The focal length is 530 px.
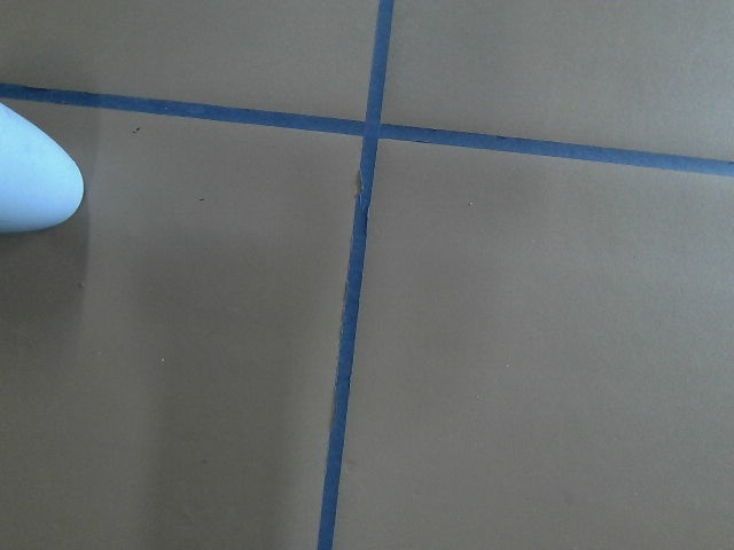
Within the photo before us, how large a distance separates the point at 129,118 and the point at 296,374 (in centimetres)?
20.8

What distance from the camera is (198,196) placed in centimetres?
36.1

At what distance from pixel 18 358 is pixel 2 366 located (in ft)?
0.04

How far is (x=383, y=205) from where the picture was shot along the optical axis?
36.1 centimetres

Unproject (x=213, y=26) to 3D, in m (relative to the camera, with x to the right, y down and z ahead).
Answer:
(-0.106, -0.169, 0.363)

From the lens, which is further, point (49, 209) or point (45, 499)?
point (45, 499)

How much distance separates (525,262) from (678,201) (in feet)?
0.37

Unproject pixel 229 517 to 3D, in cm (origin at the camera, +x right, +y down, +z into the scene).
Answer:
(-9.3, 16.5, 35.7)

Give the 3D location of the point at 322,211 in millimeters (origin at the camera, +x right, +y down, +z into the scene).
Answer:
(-31, -42, 361)

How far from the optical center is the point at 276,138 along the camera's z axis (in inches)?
14.23

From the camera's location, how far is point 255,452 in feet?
1.17

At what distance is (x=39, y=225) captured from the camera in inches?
13.17

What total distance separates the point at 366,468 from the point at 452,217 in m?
0.18

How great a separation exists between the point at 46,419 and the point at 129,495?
7.6cm

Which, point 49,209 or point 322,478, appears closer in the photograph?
point 49,209

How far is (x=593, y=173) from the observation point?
36.2cm

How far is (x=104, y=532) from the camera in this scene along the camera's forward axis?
1.170 feet

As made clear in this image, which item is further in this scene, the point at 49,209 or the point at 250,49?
the point at 250,49

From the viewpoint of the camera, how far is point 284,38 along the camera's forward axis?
0.36 m

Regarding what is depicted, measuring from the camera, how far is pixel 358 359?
35.9cm

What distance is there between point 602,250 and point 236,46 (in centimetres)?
28.6
